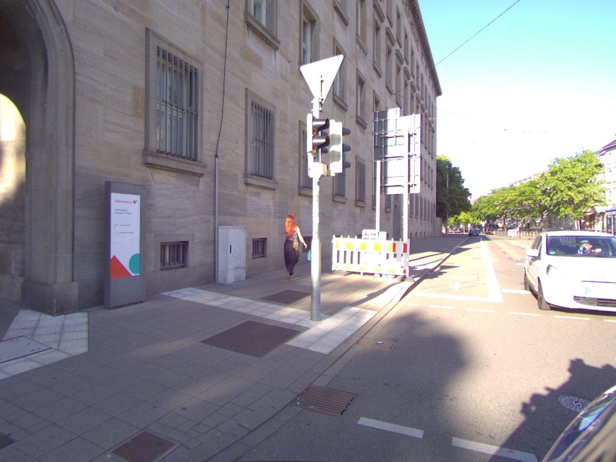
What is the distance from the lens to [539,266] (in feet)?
26.9

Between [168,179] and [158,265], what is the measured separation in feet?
5.31

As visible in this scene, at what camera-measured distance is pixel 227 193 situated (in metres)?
9.20

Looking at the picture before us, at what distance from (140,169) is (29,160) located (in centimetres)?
169

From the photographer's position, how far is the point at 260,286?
8.50 metres

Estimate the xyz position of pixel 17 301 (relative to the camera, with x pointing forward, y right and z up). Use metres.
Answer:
(5.81, -4.64, -1.08)

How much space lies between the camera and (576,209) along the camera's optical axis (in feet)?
232

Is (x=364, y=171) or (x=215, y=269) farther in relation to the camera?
(x=364, y=171)

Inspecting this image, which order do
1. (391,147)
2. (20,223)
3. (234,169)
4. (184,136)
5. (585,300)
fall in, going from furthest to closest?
(391,147) > (234,169) > (184,136) > (585,300) > (20,223)

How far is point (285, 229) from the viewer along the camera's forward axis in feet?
32.0

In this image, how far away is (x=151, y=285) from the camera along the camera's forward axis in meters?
6.95

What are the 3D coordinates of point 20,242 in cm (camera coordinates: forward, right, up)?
(585, -461, -19)

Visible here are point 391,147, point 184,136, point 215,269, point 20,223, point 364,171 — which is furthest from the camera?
point 364,171

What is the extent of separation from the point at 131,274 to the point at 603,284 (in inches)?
308

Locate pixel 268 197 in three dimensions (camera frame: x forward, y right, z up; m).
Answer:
(10.99, -1.15, 0.92)

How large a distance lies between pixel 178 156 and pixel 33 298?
369cm

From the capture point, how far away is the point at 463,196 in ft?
235

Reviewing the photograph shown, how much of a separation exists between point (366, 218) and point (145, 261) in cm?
1559

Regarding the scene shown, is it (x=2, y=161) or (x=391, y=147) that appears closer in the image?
(x=2, y=161)

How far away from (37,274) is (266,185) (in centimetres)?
630

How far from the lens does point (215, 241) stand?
8732mm

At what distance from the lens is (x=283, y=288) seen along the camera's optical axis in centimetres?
849

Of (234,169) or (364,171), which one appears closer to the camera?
(234,169)
